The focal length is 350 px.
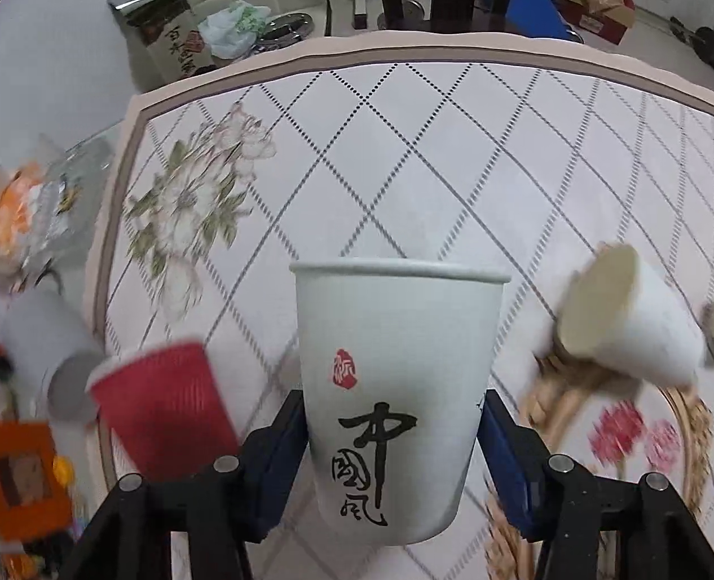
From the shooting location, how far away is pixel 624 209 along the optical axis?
0.682 feet

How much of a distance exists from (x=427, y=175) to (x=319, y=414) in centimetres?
19.4

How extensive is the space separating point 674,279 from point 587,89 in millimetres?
199

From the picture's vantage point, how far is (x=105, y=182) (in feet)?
0.94

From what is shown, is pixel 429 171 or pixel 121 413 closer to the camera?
pixel 121 413

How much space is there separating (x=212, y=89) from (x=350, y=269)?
0.33 metres

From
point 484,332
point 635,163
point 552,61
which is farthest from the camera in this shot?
point 552,61

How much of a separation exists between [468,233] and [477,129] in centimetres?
9.3

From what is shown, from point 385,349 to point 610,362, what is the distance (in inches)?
6.41

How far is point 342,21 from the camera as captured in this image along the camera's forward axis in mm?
1294

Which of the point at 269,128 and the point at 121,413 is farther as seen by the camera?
the point at 269,128

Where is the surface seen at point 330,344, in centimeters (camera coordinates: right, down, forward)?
(-0.7, 1.4, 8.6)

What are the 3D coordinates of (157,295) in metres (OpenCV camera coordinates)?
(-0.160, 0.002, 0.245)

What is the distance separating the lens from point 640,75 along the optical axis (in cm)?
23.7

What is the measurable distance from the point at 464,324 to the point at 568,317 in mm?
146

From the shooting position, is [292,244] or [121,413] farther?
[292,244]

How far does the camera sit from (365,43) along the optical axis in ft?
0.91

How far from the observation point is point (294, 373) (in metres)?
0.22

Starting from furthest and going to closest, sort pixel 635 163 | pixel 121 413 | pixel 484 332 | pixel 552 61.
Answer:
1. pixel 552 61
2. pixel 635 163
3. pixel 121 413
4. pixel 484 332

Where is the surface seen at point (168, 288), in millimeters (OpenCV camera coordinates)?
(-149, -2, 244)

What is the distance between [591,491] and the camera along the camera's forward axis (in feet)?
0.18

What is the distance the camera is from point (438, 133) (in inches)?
9.53

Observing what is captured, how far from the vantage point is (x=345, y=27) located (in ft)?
4.18
